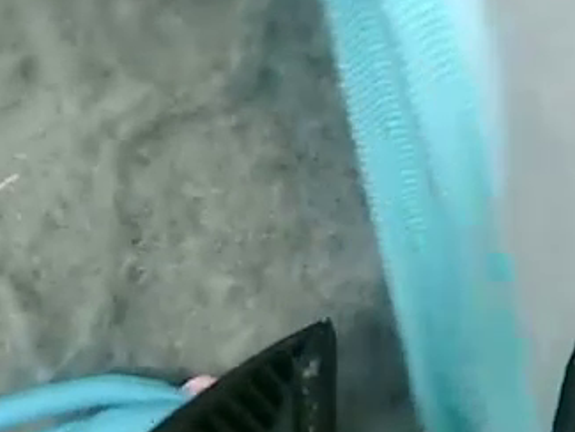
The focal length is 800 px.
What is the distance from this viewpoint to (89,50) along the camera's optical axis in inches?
5.43

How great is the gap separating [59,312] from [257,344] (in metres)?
0.035

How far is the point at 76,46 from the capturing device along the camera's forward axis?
0.137 metres

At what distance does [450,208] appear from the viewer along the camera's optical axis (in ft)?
0.404

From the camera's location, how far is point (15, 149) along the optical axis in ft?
0.452

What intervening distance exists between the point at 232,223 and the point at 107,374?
1.33 inches

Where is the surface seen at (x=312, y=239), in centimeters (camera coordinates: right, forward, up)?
(0.5, 15.1, -0.5)

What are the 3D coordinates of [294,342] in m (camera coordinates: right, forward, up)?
(0.001, 0.124, -0.019)

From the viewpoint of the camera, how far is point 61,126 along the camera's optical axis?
139 mm

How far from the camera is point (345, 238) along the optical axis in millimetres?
152

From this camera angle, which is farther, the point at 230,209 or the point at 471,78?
the point at 230,209

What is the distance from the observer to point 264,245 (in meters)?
0.149

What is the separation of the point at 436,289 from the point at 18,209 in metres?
0.071

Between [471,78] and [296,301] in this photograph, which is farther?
[296,301]

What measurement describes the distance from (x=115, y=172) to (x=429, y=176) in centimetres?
5.4

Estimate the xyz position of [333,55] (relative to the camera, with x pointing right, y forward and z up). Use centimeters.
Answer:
(0.8, 14.7, 2.9)

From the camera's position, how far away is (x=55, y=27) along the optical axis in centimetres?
13.6

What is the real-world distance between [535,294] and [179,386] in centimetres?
7.5

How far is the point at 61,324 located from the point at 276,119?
0.168ft

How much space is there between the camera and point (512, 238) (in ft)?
0.528

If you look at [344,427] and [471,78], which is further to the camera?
[344,427]
